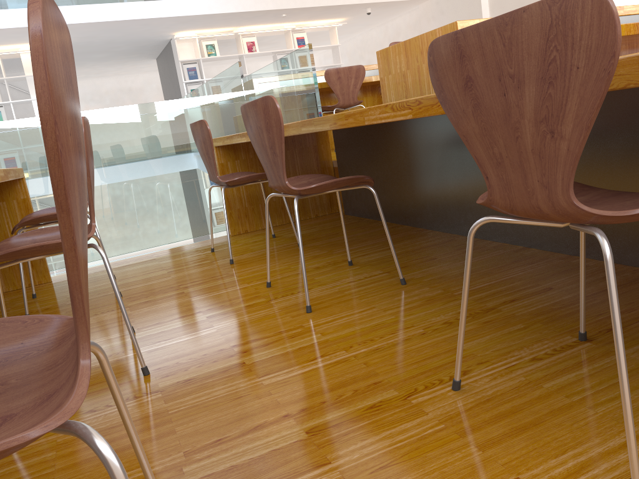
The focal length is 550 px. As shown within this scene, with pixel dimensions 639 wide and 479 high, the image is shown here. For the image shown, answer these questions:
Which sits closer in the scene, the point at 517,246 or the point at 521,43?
the point at 521,43

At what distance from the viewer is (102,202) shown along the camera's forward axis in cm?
312

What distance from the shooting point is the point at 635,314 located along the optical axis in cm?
138

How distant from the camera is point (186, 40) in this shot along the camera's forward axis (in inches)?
351

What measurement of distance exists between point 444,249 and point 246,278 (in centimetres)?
84

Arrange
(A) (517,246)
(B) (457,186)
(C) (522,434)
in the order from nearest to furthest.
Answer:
(C) (522,434) < (A) (517,246) < (B) (457,186)

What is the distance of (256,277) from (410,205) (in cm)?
95

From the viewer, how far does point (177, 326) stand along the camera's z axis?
1.85 meters

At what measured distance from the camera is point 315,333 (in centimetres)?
159

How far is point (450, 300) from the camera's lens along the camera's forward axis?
5.53ft

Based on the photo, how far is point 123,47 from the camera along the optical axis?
9.03 m

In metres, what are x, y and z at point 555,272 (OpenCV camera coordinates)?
(0.76, 0.11, 1.79)

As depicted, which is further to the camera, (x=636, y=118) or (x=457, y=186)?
(x=457, y=186)

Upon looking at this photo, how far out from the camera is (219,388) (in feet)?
4.38

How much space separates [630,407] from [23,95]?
11110 mm

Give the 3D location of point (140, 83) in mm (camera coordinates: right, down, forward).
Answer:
(-4021, -3501, 12445)

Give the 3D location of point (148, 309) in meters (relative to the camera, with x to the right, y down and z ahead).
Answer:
(-0.66, 0.27, 2.12)

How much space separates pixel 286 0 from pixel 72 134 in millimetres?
8430

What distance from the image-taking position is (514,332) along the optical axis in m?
1.38

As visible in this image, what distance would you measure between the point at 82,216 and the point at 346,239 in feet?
5.91

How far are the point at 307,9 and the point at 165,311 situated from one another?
7371mm

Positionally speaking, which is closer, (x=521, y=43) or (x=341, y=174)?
(x=521, y=43)

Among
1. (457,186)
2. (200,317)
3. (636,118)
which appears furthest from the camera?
(457,186)
